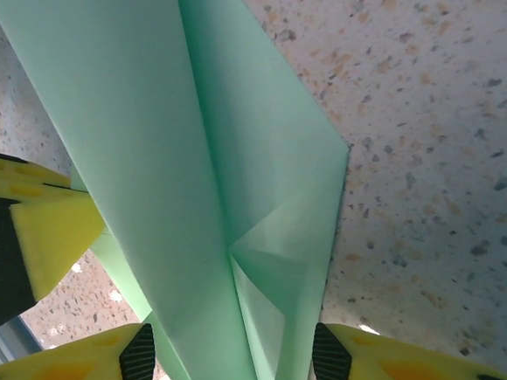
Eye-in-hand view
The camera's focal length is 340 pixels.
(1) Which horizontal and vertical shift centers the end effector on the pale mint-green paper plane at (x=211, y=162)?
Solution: Left 0.3 inches, up 1.3 inches
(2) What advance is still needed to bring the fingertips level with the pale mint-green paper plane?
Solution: 2.2 inches
